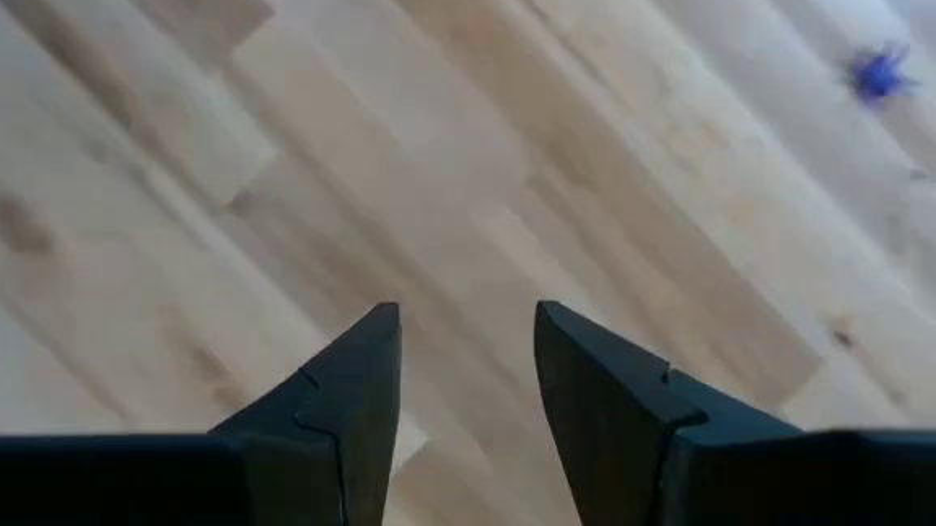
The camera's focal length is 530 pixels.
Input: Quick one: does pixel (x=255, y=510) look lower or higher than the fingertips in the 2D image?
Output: lower
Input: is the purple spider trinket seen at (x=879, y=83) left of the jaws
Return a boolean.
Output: false
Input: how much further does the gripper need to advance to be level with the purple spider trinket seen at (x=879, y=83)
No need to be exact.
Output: 17 cm
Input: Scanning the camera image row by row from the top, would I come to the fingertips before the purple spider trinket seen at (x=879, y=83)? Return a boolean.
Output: false
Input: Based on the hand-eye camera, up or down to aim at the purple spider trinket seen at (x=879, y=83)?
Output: up
